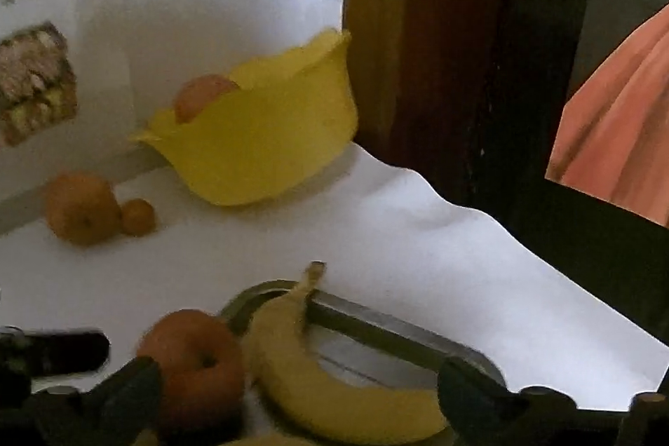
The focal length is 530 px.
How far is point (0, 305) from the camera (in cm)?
39.9
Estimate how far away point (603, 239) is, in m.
0.696
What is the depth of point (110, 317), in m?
0.384
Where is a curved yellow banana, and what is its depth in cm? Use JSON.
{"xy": [329, 387], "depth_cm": 29.1}
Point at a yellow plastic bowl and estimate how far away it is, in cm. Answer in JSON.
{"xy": [266, 138], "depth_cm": 40.5}
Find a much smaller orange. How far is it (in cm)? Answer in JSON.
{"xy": [138, 217], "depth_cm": 44.6}
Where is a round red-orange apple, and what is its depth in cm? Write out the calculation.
Pixel: (193, 376)
Edge pixels: (179, 311), (207, 429)
Size in the image = √((207 - 179)² + (429 - 311)²) = 121 px
Actual size ≈ 6.9 cm
Distance from the camera = focal length × actual size / size in the image = 530 × 6.9 / 121 = 30.2 cm
